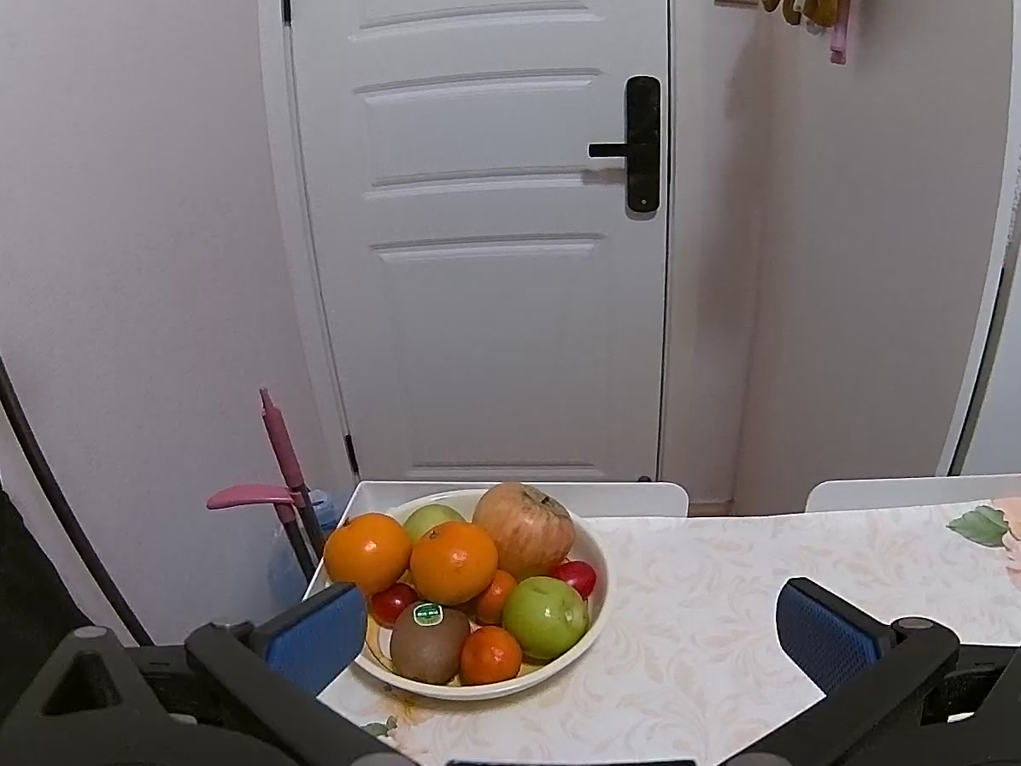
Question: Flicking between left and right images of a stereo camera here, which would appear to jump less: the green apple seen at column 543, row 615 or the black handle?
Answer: The black handle.

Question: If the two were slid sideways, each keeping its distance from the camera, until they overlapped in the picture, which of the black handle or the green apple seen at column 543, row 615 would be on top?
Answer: The green apple.

